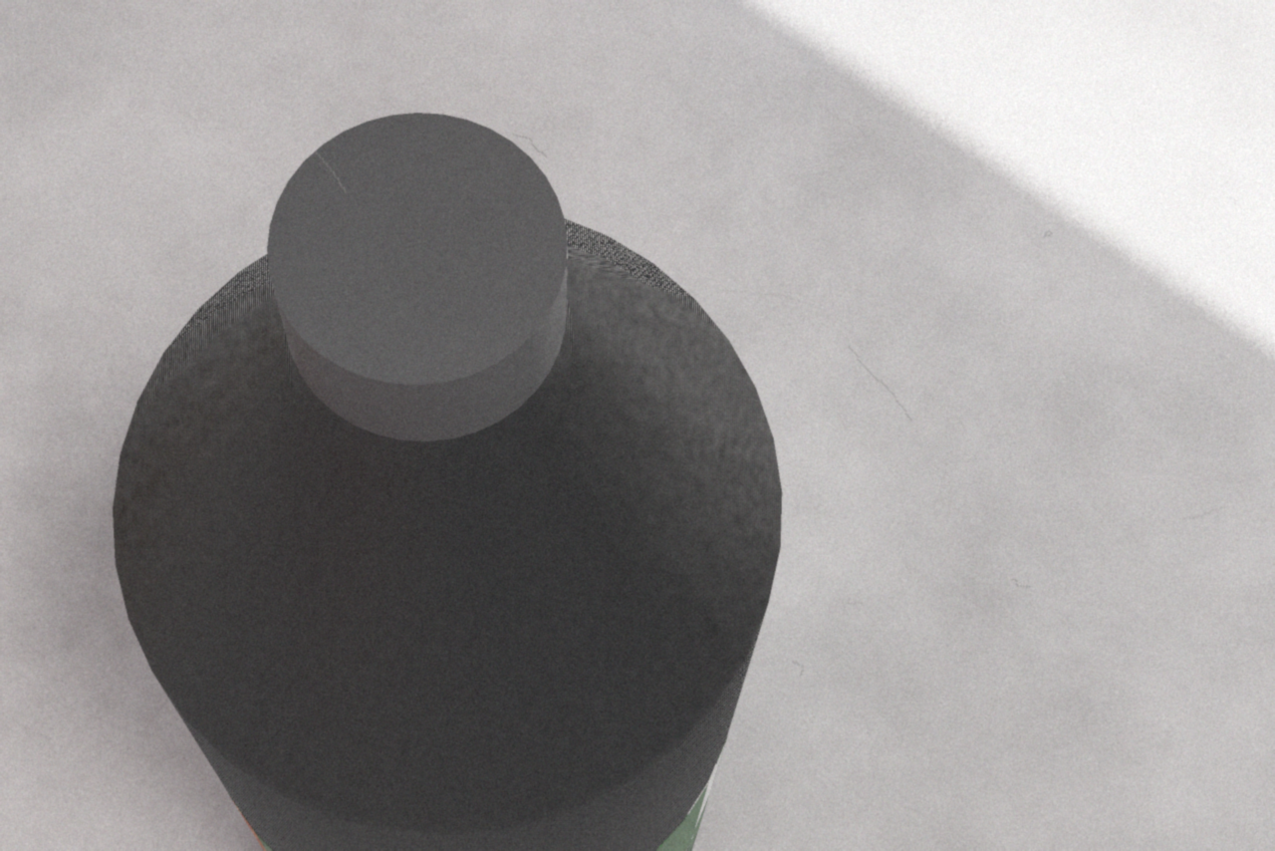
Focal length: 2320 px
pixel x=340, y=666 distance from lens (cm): 27.2
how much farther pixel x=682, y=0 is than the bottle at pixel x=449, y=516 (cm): 34.7
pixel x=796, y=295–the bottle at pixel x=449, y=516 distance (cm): 32.7
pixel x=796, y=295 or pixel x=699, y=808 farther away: pixel x=796, y=295
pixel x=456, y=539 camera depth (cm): 25.6
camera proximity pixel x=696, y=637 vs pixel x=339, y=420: pixel x=339, y=420
